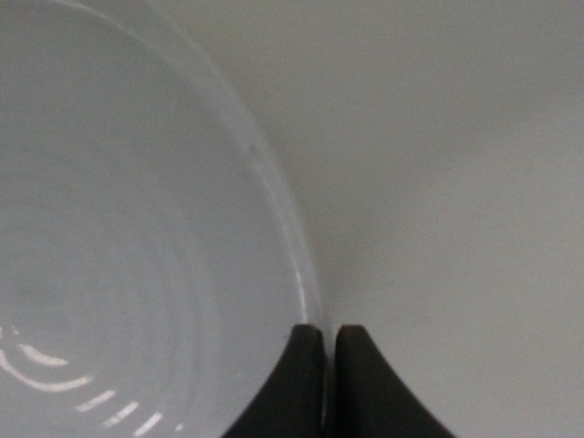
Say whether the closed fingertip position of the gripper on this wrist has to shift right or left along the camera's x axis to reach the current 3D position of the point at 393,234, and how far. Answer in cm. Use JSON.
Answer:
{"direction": "right", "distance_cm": 2.3}

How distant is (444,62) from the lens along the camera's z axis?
15.9 centimetres

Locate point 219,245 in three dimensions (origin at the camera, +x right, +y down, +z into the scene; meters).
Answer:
(-0.021, 0.007, 0.156)

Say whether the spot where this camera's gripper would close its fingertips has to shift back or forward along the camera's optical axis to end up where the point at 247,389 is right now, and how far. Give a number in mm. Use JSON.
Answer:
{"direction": "forward", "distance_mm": 38}

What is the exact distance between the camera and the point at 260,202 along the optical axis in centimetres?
15.8

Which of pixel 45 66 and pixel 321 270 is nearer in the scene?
pixel 45 66

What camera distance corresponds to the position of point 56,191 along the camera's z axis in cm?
16.1

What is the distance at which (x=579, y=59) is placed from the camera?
154 mm

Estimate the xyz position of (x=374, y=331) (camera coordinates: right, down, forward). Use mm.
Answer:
(26, 36, 174)

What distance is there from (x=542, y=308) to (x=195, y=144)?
114 mm

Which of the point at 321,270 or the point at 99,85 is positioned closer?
the point at 99,85

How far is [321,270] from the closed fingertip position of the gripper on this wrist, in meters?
0.057

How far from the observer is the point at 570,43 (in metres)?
0.153

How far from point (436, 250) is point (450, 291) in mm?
14

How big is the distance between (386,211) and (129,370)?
3.58 inches

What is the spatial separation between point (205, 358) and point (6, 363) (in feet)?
0.211

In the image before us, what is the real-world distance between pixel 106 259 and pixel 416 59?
0.353 feet

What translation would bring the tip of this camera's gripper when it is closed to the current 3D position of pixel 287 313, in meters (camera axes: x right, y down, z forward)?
(-0.009, -0.005, 0.036)

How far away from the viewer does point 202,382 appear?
6.36 inches

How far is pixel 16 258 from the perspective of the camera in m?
0.166

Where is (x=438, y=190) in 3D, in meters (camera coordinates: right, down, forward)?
(0.044, -0.009, 0.165)

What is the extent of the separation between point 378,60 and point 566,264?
0.082 m

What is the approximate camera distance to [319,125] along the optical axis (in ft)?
0.541

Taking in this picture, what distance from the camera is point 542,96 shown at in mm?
157
